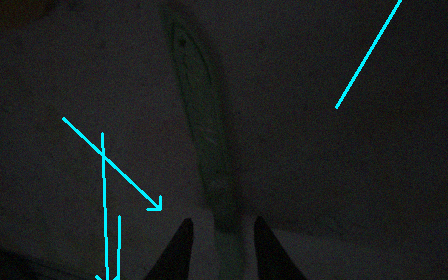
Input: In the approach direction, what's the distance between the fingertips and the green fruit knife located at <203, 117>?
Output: Roughly 8 mm.
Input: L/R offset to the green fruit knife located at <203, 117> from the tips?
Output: Left 9 mm.
